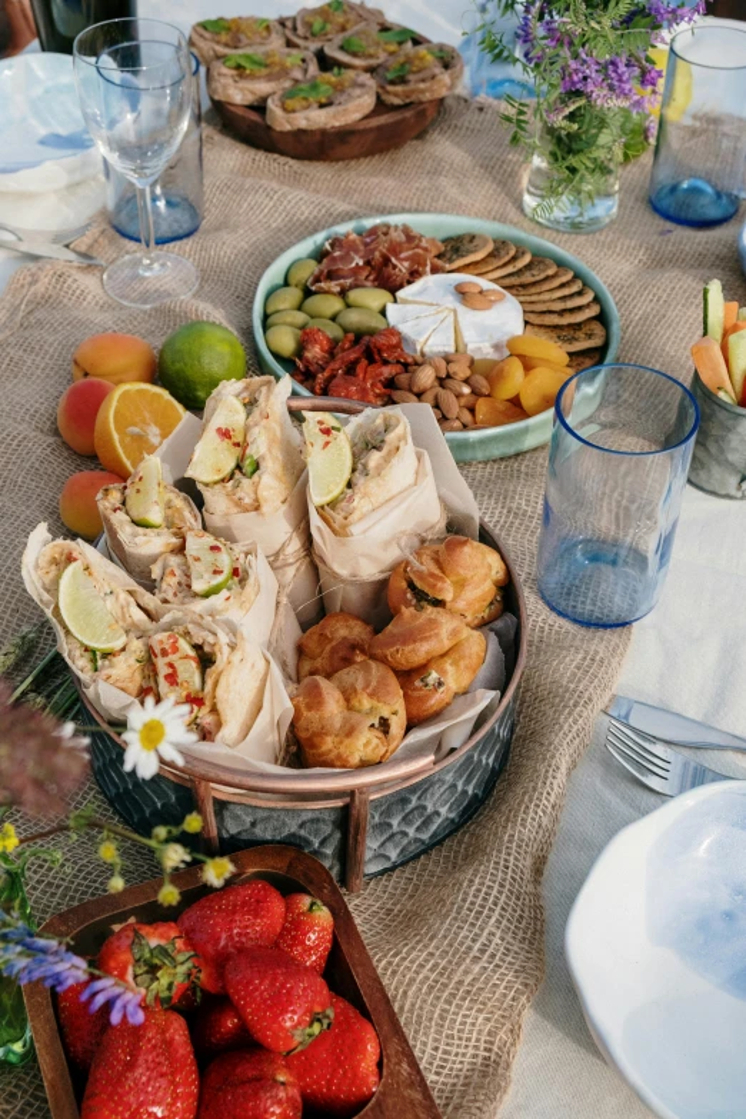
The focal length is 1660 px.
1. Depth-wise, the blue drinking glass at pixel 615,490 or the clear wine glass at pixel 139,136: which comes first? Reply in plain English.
That would be the blue drinking glass.
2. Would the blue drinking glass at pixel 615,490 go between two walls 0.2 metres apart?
yes
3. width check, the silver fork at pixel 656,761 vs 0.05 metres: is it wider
no
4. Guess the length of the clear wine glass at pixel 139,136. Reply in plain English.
About 0.193 metres, I think.
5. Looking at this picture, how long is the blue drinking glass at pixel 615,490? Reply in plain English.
Roughly 0.150 metres.
